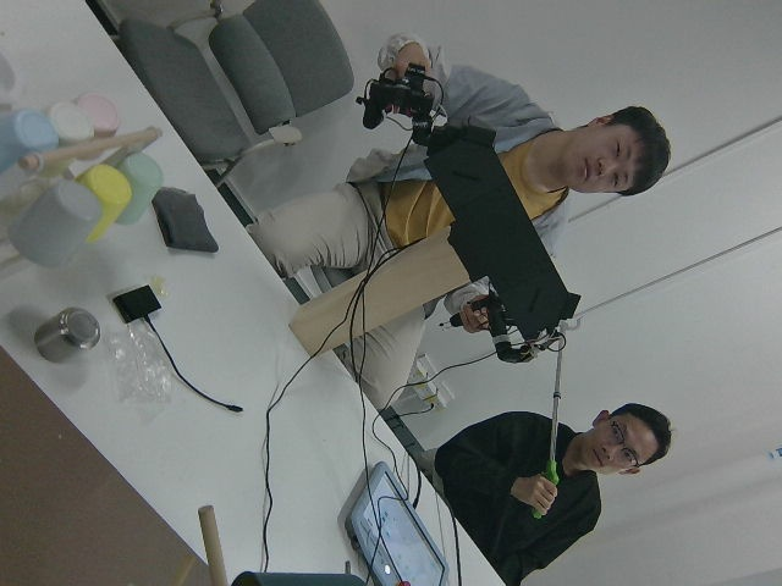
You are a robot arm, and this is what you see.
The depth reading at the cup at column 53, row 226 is 63 cm.
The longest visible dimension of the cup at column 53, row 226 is 10 cm.
